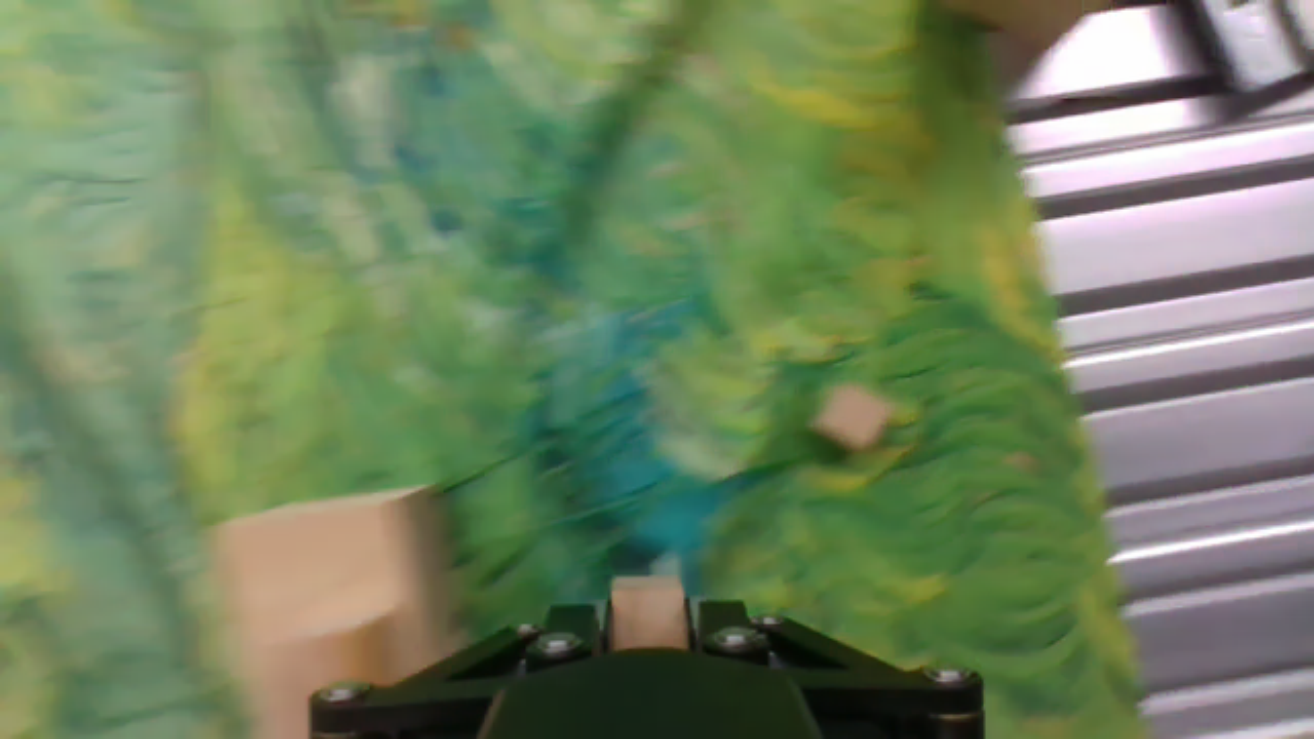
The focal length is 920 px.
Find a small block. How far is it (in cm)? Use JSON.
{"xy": [851, 421], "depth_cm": 35.4}
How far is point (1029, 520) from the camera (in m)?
0.373
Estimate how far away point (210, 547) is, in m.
0.366
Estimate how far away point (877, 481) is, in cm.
37.3
